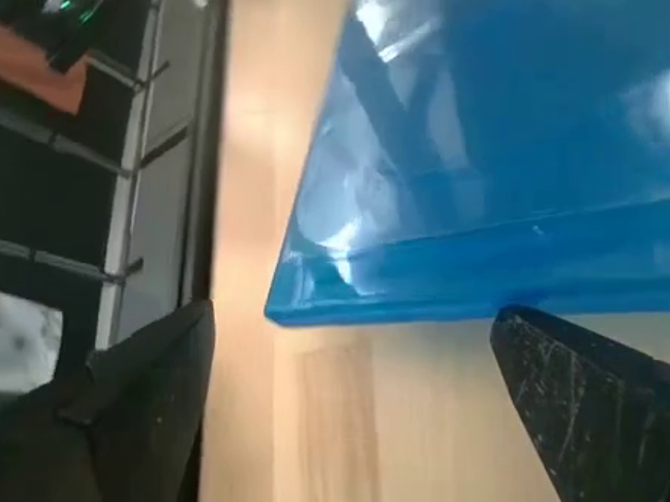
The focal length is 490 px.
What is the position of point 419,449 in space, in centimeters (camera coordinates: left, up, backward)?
(-2.5, -5.9, -14.8)

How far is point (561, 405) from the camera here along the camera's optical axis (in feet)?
0.282

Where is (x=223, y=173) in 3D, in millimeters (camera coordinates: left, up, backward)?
(63, 44, -273)

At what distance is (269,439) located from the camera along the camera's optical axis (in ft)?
0.612

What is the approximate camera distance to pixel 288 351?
196mm

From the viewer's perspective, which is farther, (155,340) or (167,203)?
(167,203)

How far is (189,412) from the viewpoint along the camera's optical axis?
8.8cm

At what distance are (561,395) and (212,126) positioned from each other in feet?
0.869

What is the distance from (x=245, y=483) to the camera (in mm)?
187

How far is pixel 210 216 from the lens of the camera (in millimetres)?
266

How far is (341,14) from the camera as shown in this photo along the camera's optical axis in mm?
250

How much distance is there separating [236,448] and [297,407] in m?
0.036

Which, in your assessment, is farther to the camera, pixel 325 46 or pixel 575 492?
pixel 325 46

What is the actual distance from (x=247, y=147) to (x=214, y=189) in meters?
0.031

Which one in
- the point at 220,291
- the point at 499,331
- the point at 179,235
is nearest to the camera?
the point at 499,331

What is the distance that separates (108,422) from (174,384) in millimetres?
20

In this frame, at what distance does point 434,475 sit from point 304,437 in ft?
0.171

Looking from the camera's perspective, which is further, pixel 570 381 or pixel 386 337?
pixel 386 337

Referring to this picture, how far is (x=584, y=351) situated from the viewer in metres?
0.079

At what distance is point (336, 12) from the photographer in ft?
0.829

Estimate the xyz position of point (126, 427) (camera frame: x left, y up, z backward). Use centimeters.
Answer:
(2.9, -2.4, -6.6)

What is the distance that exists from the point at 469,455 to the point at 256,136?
7.49 inches

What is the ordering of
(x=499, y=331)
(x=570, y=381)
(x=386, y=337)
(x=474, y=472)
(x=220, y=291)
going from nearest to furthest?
(x=570, y=381), (x=499, y=331), (x=474, y=472), (x=386, y=337), (x=220, y=291)
